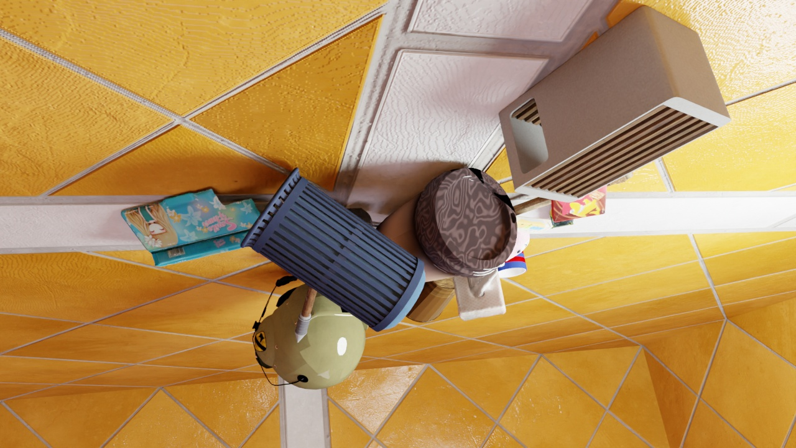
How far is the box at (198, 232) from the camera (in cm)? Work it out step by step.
Opposite edges: (138, 239), (259, 210)
Real size ≈ 20.5 cm
Size in pixels = √((259 - 138)² + (239 - 210)²) = 124 px
Focal length ≈ 570 px
Depth = focal length · real size / size in pixels = 570 · 20.5 / 124 = 94.2 cm
